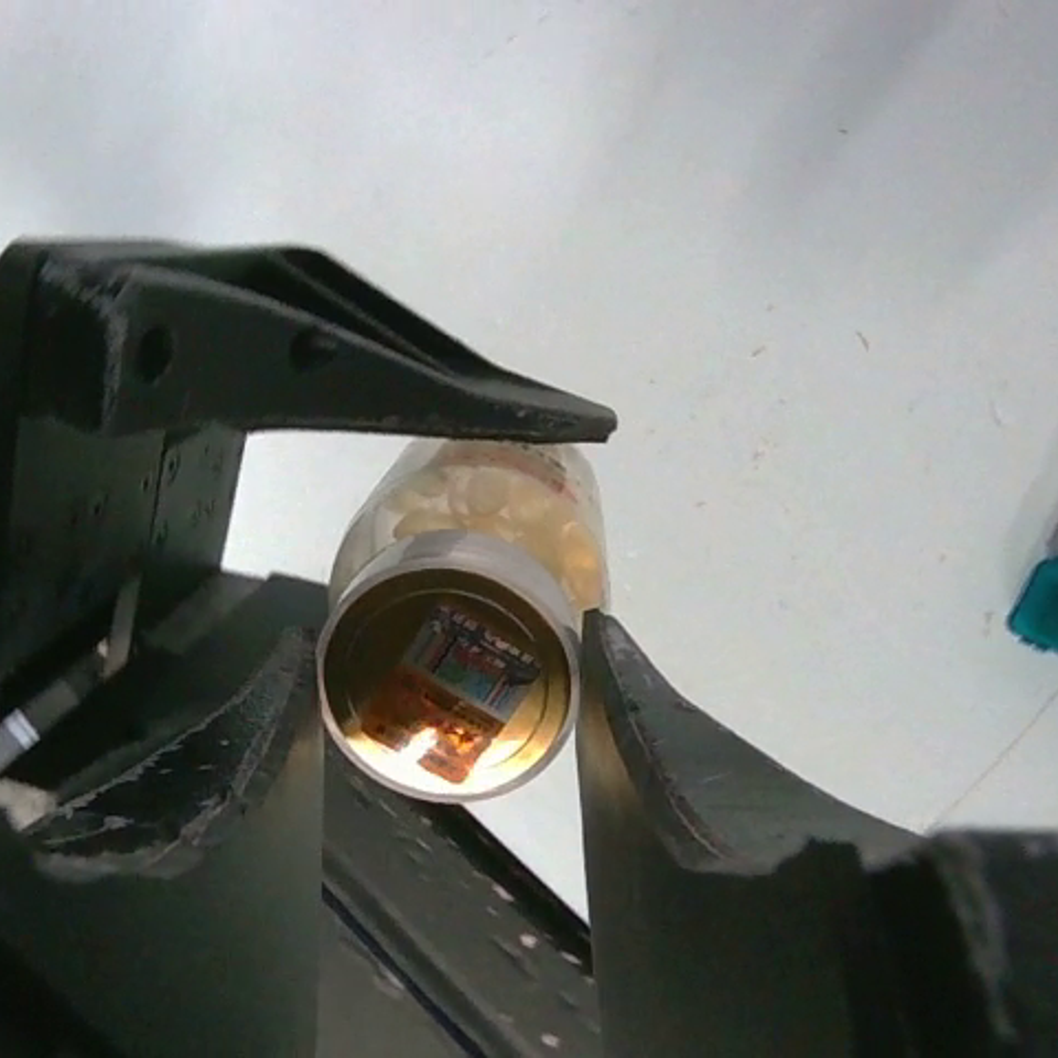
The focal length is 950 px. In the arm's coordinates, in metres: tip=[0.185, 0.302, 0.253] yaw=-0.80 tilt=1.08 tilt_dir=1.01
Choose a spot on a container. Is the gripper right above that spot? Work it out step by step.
Container: pixel (466, 585)
Spot straight below the gripper: (714, 658)
Gap right in the picture ≈ 0.005 m (measured in the arm's xy plane; from this camera angle, the point appears left of the landing spot)
Gap up in the picture ≈ 0.008 m
Picture right, in the arm's axes = (cos(yaw), sin(yaw)) = (cos(-0.80), sin(-0.80)) = (0.697, -0.717)
Picture up, in the arm's axes = (-sin(yaw), cos(yaw)) = (0.717, 0.697)
Move = gap right × picture right + gap up × picture up = 0.005 × (0.697, -0.717) + 0.008 × (0.717, 0.697) = (0.009, 0.002) m
Goal = tip + move = (0.185, 0.302) + (0.009, 0.002) = (0.194, 0.304) m
Distance to move = √(0.009² + 0.002²) = 0.009 m
Lined up (within 0.02 m)? 0.009 < 0.02, so yes
